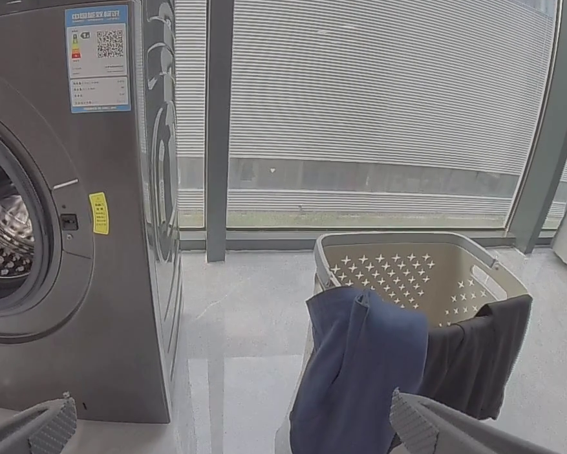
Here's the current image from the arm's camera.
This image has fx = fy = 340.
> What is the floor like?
The floor is pale, smooth and slightly shiny.
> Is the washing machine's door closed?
No, the round opening is uncovered and the drum shows.
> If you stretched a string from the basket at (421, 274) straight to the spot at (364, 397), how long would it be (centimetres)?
40.3
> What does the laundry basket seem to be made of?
It seems to be made of plastic.
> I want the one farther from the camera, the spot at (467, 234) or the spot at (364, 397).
spot at (467, 234)
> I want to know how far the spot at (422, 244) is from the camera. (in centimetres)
73.3
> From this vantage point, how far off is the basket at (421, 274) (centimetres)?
77.0
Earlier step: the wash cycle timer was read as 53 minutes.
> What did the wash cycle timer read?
53 minutes
